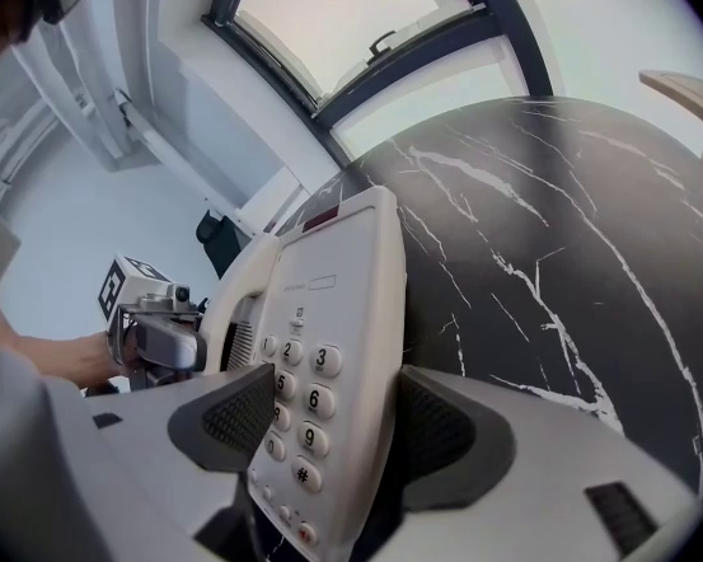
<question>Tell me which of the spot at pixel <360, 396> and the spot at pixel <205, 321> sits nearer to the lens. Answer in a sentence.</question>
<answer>Out of the spot at pixel <360, 396> and the spot at pixel <205, 321>, closest to the camera is the spot at pixel <360, 396>.</answer>
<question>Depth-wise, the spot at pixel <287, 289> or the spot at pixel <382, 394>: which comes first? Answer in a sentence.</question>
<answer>Comparing the spot at pixel <287, 289> with the spot at pixel <382, 394>, the nearer to the camera is the spot at pixel <382, 394>.</answer>
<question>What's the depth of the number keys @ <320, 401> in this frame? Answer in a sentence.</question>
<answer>The scene depth at the number keys @ <320, 401> is 74 mm.</answer>
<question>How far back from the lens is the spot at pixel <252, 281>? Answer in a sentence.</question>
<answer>The spot at pixel <252, 281> has a depth from the camera of 142 mm.</answer>
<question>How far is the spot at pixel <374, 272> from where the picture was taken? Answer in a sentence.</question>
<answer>The camera sees the spot at pixel <374, 272> at a depth of 91 mm.</answer>
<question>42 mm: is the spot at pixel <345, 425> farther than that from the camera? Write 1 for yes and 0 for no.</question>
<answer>1</answer>
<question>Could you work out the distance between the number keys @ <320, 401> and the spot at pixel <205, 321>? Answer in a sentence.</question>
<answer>distance from the number keys @ <320, 401> to the spot at pixel <205, 321> is roughly 110 mm</answer>
